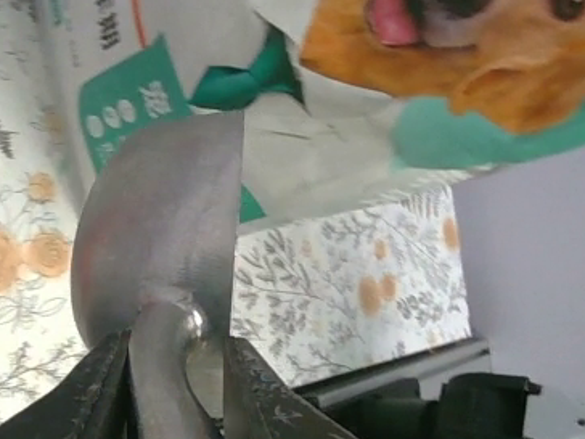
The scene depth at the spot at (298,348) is 58 centimetres.
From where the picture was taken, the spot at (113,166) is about 17 centimetres away.
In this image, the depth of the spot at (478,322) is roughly 91 centimetres.
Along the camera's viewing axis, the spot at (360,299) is 67 centimetres out.
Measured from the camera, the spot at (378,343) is 69 centimetres away.
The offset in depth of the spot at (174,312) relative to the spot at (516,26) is -13 centimetres.
